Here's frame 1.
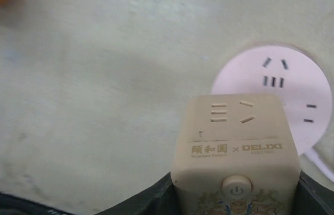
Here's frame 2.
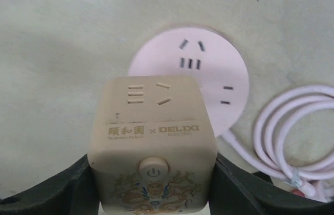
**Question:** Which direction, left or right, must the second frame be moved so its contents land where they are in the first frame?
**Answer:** right

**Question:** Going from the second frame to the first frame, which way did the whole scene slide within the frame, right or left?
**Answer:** right

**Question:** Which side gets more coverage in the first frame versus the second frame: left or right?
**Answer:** left

